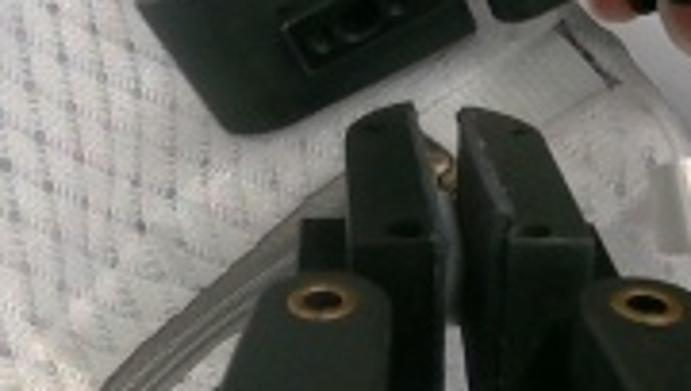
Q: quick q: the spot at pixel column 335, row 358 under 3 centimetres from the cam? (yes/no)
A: no
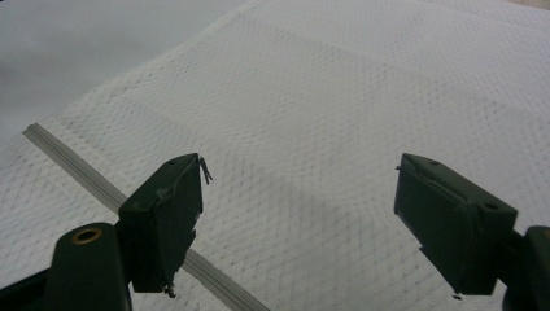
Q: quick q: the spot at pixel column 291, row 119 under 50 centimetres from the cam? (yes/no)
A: yes
